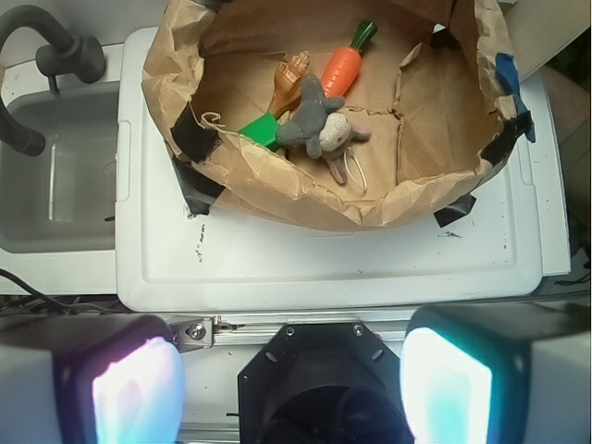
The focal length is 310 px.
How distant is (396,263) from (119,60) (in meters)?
0.37

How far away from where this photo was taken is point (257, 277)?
0.28m

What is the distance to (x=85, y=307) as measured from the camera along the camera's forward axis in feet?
1.04

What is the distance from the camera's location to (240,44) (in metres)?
0.30

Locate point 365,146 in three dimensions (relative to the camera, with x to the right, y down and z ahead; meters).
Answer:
(0.079, -0.075, 0.285)

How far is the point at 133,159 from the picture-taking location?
30.0 centimetres

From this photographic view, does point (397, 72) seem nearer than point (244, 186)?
No

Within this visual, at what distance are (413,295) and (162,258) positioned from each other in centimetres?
23.8

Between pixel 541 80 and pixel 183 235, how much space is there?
15.92 inches

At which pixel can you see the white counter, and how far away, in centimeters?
(323,268), 28.2 centimeters

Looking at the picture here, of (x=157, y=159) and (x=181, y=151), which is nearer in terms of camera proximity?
(x=181, y=151)

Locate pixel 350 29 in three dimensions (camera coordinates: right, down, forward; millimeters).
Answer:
(68, -195, 291)

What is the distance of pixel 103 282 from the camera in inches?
12.34

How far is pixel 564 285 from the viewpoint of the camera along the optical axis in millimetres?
278

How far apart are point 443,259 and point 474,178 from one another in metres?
0.13

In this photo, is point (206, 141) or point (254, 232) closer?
point (206, 141)

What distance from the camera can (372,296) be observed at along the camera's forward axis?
0.28 meters

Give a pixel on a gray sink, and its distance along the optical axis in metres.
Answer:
(55, 167), 0.393 metres

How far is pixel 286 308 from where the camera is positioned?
0.28 m
